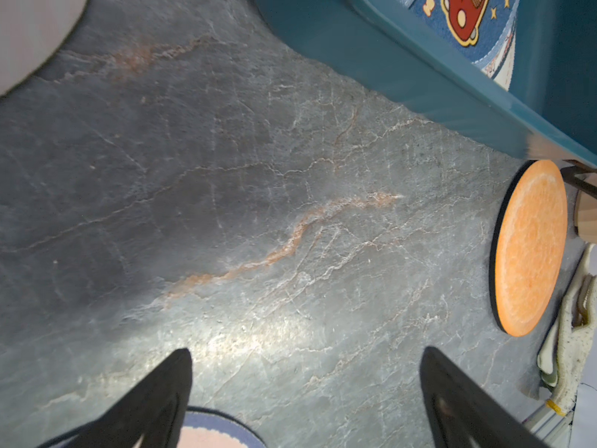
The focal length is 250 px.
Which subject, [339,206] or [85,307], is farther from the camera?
[339,206]

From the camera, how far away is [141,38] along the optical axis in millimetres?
110

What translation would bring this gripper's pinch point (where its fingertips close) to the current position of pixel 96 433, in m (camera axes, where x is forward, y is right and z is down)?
(-0.036, -0.048, -0.003)

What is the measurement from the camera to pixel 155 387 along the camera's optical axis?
74mm

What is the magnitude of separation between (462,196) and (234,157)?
222 mm

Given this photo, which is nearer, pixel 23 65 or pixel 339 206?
pixel 23 65

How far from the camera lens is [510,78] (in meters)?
0.253

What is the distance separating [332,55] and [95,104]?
0.362ft

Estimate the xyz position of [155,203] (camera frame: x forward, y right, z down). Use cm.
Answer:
(11.9, -6.8, -0.9)

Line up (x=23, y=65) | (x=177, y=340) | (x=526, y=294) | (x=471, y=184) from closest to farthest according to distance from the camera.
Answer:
(x=23, y=65) → (x=177, y=340) → (x=471, y=184) → (x=526, y=294)

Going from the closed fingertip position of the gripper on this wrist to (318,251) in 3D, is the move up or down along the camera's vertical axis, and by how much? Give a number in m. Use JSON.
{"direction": "up", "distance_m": 0.032}

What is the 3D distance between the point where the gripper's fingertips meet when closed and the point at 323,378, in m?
0.103

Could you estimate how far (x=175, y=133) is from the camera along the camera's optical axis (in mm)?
120

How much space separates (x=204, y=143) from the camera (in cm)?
12.7

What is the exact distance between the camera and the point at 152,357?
4.94 inches

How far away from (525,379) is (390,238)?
375 millimetres

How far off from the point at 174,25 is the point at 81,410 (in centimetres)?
17.0

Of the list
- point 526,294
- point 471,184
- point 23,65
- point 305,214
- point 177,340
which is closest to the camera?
point 23,65

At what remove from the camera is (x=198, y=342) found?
0.446 feet

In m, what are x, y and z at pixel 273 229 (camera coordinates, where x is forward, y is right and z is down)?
(0.150, -0.015, 0.003)

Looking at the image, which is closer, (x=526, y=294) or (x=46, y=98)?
(x=46, y=98)

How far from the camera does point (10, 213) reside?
0.317 ft

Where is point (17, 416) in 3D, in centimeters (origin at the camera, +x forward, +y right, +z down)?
(10.4, -11.6, 7.4)

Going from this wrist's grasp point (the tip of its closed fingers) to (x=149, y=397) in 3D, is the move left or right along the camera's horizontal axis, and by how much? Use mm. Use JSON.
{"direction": "left", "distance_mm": 42}

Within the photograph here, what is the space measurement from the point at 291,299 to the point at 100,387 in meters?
0.101

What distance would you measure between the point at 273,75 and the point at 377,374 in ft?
0.722

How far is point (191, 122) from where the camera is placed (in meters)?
0.123
